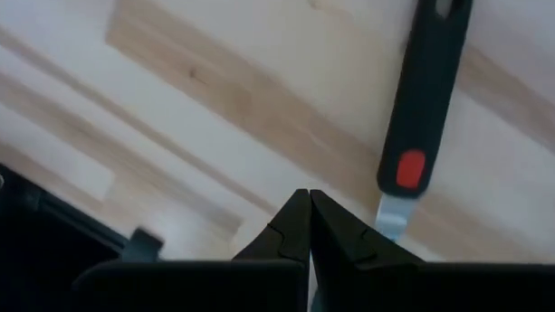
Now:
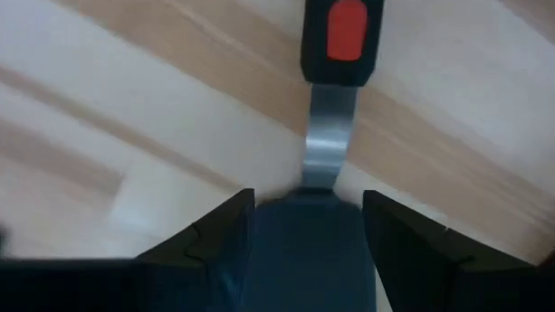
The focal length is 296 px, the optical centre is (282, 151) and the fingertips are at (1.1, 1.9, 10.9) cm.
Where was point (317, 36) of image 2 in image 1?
[390, 169]
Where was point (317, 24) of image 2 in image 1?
[391, 161]
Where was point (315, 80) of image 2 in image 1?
[387, 192]
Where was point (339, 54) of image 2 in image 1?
[403, 183]
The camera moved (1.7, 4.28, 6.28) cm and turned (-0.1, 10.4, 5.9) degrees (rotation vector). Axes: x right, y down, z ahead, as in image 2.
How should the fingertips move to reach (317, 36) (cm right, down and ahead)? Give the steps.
In image 1: (390, 169)
Lens distortion: small
With the camera's turn undone = (390, 169) rotated by (0.1, -10.4, -5.9) degrees = (334, 160)
Parallax in y = 160 - 36 = 124 px
Pixels from centre = 160 - 151 = 9 px
Depth = (focal length · move down - pixels from centre · move ahead) / parallax = (296 · 4.28 - 9 · 6.28) / 124 = (1266.88 - 56.52) / 124 = 1210.36 / 124 = 9.8 cm
Right of the camera = (x - centre x) · depth / focal length = (317 - 282) · 9.8 / 296 = 1.2 cm
Down from the camera = (y - centre y) · depth / focal length = (36 - 151) · 9.8 / 296 = -3.8 cm
From the fingertips = (right, down, depth) - fingertips = (1.2, -3.8, 9.8) - (1.1, 1.9, 10.9) = (0.1, -5.7, -1.1) cm
If I closed now, would that point be between the fingertips? no
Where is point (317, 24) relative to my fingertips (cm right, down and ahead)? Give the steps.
In image 1: (391, 161)
Lens distortion: small
With the camera's turn undone = (391, 161) rotated by (0.1, -10.4, -5.9) degrees = (334, 152)
Parallax in y = 152 - 24 = 128 px
Pixels from centre = 152 - 151 = 1 px
Depth = (focal length · move down - pixels from centre · move ahead) / parallax = (296 · 4.28 - 1 · 6.28) / 128 = (1266.88 - 6.28) / 128 = 1260.6 / 128 = 9.8 cm
Right of the camera = (x - centre x) · depth / focal length = (317 - 282) · 9.8 / 296 = 1.2 cm
Down from the camera = (y - centre y) · depth / focal length = (24 - 151) · 9.8 / 296 = -4.2 cm
From the fingertips = (right, down, depth) - fingertips = (1.2, -4.2, 9.8) - (1.1, 1.9, 10.9) = (0.1, -6.1, -1.1) cm
If I closed now, would that point be between the fingertips? no
